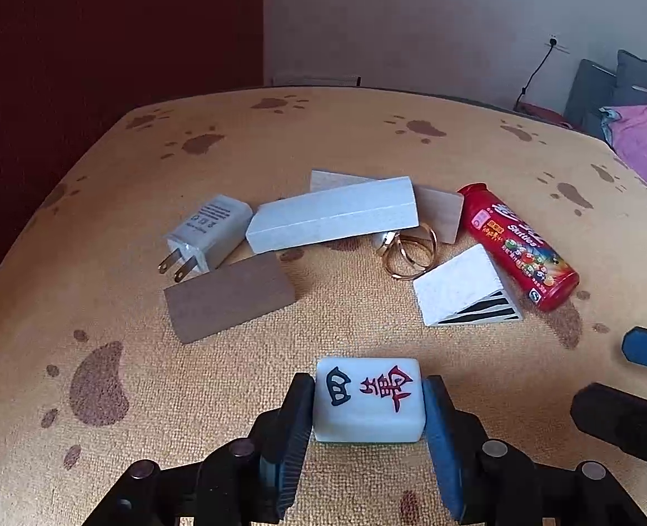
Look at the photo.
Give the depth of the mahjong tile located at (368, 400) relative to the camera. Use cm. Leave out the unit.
10.8
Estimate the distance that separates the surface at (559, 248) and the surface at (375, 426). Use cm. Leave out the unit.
19.5
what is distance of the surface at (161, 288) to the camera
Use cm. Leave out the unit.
17.1
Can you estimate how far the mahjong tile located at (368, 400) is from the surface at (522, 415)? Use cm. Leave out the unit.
7.7
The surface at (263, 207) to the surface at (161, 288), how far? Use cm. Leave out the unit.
7.4
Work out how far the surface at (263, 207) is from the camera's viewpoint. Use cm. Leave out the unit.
19.8
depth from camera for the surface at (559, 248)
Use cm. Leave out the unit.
20.4
